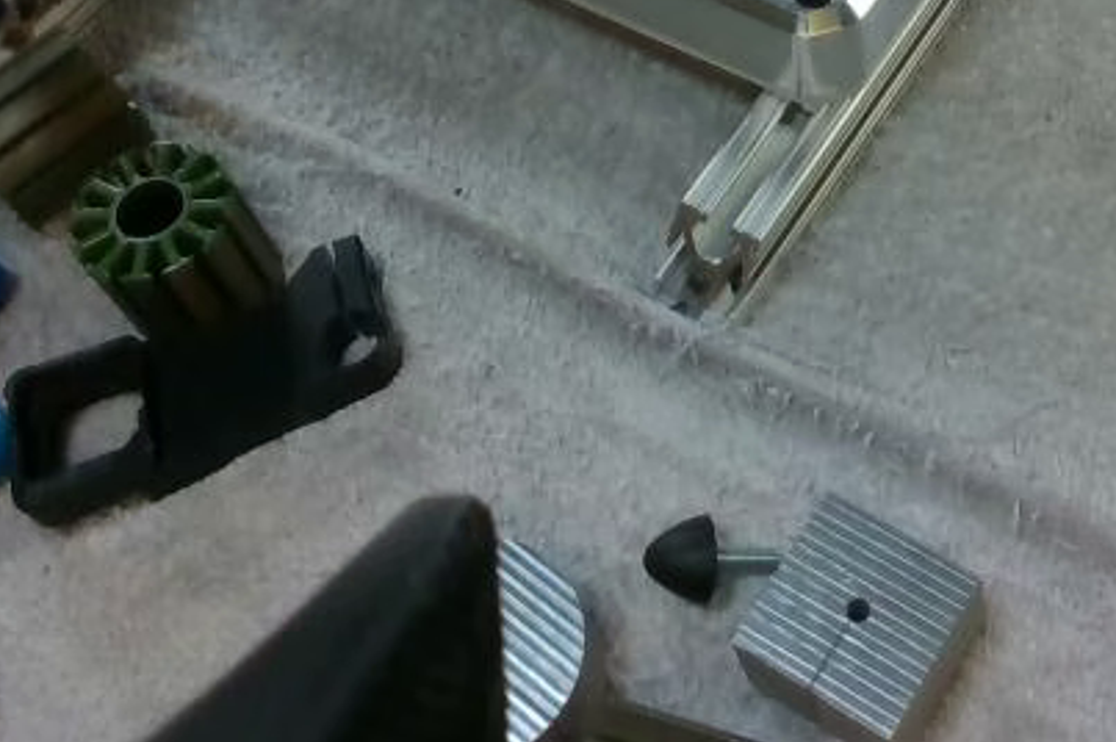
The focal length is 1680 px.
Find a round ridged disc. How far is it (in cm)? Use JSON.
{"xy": [164, 231], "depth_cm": 42.2}
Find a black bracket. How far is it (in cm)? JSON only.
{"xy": [225, 391], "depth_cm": 41.6}
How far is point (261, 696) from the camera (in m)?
0.087
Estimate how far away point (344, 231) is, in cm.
45.5
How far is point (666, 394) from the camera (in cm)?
42.1
